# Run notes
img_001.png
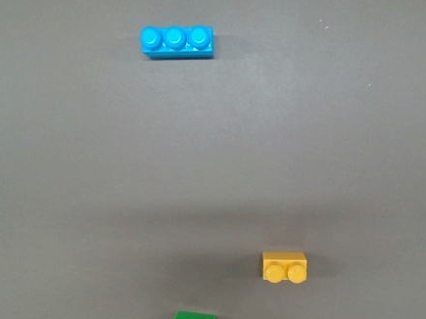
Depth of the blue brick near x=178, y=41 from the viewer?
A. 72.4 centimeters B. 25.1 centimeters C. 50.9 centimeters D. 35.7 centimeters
C
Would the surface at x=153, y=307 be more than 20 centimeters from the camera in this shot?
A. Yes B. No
A
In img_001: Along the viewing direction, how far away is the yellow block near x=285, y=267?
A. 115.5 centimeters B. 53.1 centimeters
B
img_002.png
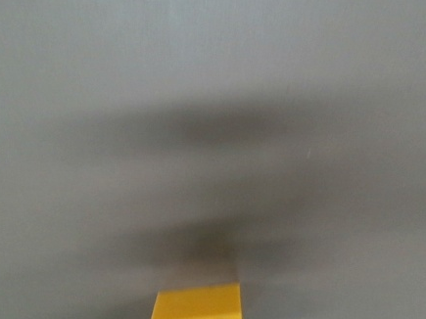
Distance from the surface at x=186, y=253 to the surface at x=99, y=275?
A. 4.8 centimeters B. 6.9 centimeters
B
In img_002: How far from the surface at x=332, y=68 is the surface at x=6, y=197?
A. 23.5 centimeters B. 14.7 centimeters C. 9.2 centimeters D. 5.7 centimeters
A
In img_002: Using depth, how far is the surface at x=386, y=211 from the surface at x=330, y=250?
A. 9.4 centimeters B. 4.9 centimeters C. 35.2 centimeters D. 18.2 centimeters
B
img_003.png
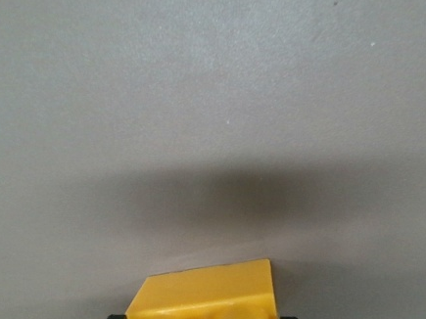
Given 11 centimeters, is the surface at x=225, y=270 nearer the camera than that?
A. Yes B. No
B
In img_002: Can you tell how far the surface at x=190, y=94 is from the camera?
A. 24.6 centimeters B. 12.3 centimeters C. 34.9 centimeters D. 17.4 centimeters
A
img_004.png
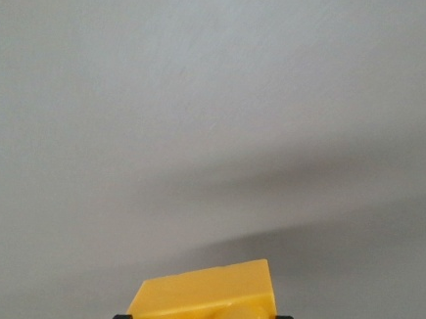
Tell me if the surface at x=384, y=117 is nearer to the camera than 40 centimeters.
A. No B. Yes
B
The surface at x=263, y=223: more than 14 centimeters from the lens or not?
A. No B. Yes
B
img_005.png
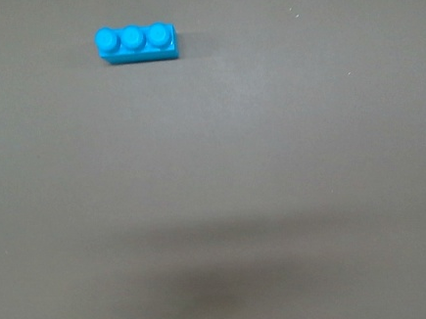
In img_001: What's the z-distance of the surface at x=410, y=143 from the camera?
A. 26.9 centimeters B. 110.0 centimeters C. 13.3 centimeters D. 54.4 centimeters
D
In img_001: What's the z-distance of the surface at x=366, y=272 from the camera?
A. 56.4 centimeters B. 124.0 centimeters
A
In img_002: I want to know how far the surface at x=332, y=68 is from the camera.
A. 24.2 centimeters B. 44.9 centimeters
A
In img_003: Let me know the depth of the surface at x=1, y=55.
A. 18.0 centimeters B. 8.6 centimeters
A
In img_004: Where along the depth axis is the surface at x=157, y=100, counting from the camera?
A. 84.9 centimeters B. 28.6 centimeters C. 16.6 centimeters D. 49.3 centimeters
B
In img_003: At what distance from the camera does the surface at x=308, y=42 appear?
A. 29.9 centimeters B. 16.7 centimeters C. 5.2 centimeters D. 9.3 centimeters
B
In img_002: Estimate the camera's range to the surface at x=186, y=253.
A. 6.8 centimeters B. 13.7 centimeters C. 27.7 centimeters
C
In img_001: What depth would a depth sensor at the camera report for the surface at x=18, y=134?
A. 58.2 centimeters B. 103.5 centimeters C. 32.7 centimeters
A
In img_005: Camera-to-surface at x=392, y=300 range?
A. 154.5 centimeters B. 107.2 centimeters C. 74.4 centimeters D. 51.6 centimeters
D
